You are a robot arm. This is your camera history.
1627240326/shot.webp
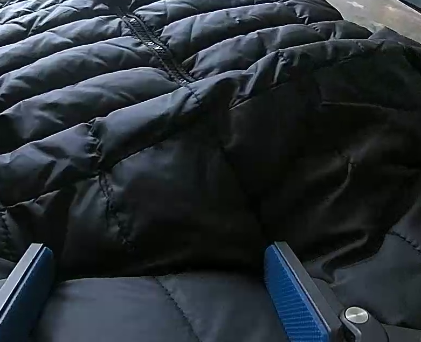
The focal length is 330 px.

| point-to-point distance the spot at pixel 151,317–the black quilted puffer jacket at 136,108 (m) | 0.09 |
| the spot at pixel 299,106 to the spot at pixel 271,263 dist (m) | 0.07 |
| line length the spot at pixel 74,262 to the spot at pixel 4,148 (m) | 0.07 |
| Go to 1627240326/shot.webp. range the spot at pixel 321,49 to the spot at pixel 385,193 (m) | 0.08 |
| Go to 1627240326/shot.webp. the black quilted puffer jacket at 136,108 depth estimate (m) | 0.14 |
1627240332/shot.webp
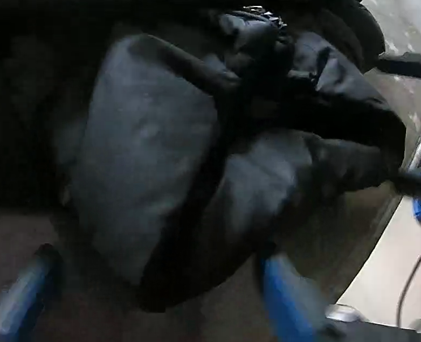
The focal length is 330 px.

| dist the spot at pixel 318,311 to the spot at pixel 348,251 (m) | 0.07 |
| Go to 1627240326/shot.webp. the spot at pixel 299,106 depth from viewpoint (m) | 0.15 |
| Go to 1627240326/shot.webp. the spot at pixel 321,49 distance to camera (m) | 0.16 |
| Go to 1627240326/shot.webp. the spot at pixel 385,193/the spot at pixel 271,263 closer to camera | spot at pixel 271,263 |
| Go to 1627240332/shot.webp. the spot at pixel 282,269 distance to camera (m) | 0.09 |
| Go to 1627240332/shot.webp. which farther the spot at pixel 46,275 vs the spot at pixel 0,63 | spot at pixel 0,63 |
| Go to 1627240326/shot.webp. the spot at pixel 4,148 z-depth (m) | 0.14 |
